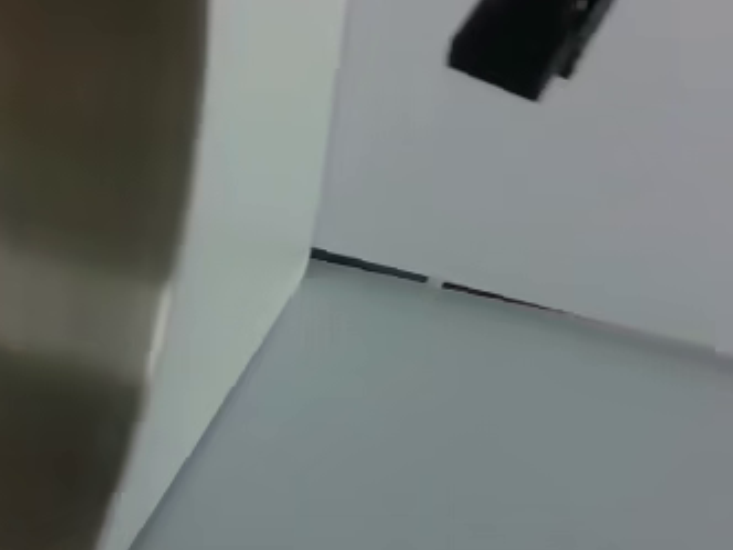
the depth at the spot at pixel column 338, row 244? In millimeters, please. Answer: 896 mm
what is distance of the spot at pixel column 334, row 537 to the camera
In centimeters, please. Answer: 65.6 cm
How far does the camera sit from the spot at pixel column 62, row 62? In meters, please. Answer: 0.248 m
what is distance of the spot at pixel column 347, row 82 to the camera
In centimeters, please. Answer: 84.2 cm
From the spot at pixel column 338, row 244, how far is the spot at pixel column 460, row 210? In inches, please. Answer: 3.5 in
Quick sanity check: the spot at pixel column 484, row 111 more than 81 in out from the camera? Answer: no
